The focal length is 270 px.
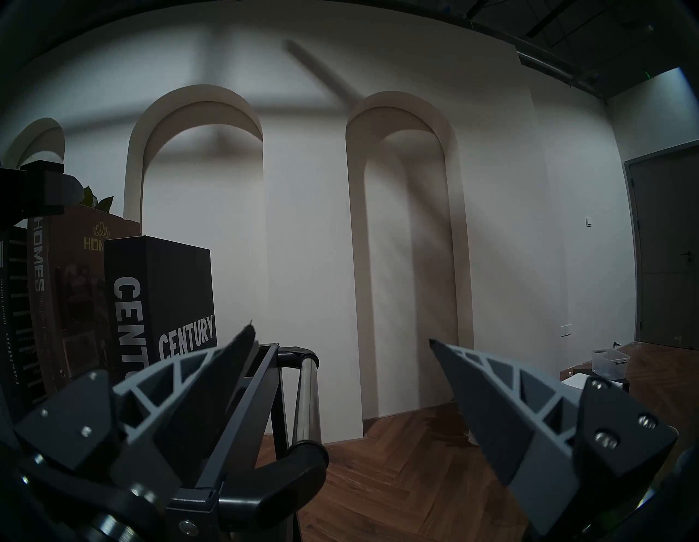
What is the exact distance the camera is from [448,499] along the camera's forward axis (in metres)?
0.968

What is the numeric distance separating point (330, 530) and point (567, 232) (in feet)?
9.196

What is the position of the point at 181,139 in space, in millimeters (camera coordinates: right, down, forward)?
(-1060, -850, 1559)

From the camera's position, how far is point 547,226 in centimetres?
187.0

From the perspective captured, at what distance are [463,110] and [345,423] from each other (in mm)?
2234

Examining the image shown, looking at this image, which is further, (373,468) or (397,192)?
(397,192)

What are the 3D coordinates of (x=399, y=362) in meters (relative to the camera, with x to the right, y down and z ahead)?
(0.366, 0.626, 1.798)

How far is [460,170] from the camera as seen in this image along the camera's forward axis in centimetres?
174.3

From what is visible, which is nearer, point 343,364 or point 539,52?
point 343,364

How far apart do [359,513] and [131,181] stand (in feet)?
6.742

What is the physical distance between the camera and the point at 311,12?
156.8cm

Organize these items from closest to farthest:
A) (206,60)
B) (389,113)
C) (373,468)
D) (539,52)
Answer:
(373,468), (206,60), (389,113), (539,52)

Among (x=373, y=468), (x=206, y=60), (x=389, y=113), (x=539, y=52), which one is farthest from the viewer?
(x=539, y=52)

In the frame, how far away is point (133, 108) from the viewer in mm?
1324

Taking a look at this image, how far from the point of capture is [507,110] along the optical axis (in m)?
1.851

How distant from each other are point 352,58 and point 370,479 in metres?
2.454

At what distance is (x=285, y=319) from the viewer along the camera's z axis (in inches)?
58.03

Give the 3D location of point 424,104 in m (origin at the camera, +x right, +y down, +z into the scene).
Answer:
(0.547, -1.157, 1.731)

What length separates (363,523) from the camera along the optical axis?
2.916ft

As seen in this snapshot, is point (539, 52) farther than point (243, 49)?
Yes

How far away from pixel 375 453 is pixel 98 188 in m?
2.157

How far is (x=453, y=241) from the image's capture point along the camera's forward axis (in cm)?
188.2

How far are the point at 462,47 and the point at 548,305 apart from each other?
2.129 meters
